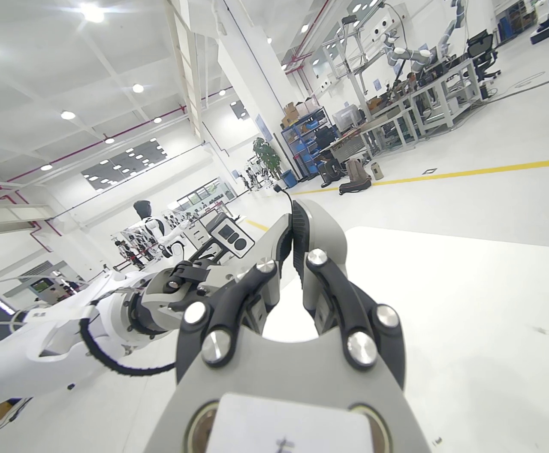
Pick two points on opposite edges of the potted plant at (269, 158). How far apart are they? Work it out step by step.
True span ≈ 125.9 cm
Endpoints: (255, 139), (281, 173)
Span in the image = √((281 - 255)² + (173 - 139)²) = 43 px
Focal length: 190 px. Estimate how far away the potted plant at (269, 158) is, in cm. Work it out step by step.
Depth = focal length × true span / span in the image = 190 × 125.9 / 43 = 556.3 cm
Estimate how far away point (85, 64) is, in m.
4.27
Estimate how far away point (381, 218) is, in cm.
204.6
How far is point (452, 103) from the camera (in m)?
3.34
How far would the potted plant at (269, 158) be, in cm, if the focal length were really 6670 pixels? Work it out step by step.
Depth = focal length × true span / span in the image = 6670 × 125.9 / 43 = 19529.1 cm
